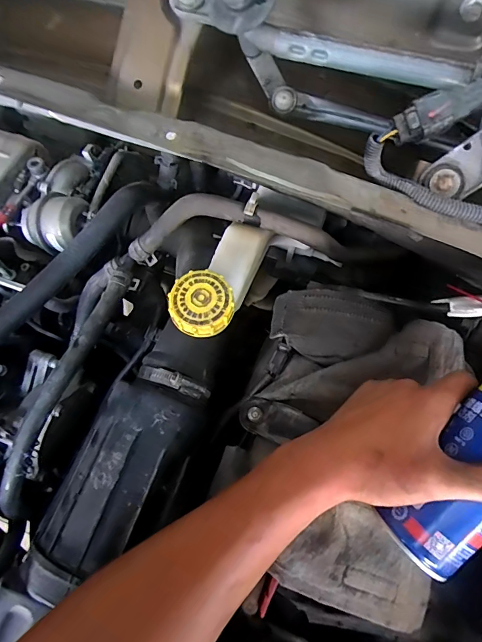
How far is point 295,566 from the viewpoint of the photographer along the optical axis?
301 mm

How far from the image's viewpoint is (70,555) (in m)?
0.30

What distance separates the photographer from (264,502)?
267 millimetres

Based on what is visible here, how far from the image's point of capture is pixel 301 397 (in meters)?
0.34

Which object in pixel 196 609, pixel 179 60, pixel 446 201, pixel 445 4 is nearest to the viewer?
pixel 196 609

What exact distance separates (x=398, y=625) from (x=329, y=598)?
0.06 metres

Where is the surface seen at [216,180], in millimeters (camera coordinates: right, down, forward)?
(-36, -205, 572)

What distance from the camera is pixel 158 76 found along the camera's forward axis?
1.111 feet

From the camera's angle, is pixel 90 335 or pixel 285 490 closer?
pixel 285 490

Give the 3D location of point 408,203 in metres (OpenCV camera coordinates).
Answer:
(0.131, -0.092, 0.304)

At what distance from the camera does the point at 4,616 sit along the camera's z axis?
290 mm

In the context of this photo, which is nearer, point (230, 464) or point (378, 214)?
point (378, 214)

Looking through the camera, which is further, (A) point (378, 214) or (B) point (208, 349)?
(B) point (208, 349)

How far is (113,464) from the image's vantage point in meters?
0.33

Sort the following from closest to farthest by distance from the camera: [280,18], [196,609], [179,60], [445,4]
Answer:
[196,609] < [179,60] < [445,4] < [280,18]

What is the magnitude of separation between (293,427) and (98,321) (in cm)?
20.0

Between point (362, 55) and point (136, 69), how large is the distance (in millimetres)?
187

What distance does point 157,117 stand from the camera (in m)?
0.31

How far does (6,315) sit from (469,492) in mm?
401

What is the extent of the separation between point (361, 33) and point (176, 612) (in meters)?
0.54

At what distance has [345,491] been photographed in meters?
0.27

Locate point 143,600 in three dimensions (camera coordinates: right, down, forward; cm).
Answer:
(-5.9, 16.9, 23.7)

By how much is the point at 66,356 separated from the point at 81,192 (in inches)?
9.73
